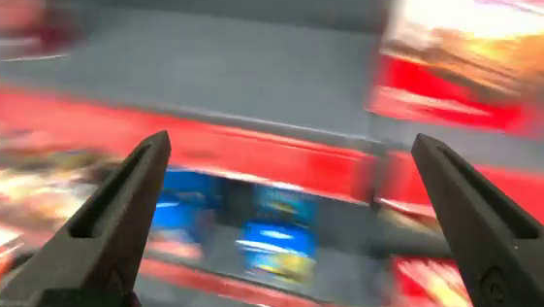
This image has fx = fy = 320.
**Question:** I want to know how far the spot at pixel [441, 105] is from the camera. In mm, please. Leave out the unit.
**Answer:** 204

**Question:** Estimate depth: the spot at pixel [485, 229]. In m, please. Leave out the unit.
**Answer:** 0.082

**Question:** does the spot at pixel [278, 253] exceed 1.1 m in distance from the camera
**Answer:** no

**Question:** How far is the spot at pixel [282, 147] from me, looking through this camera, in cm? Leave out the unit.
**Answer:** 22.3

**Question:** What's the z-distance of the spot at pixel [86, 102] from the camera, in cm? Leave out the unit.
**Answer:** 25.1

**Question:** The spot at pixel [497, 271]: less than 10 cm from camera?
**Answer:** yes

